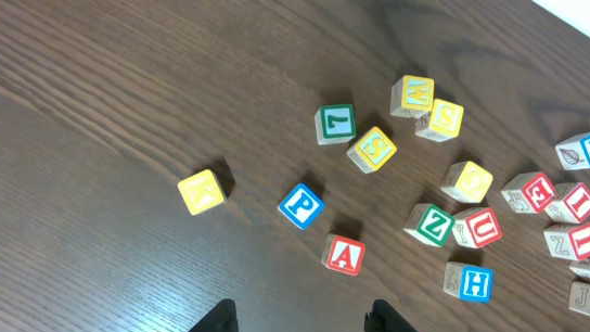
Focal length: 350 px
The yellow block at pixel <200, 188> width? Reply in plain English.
roughly 3.1 cm

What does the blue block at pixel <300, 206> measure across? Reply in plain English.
It measures about 3.0 cm.

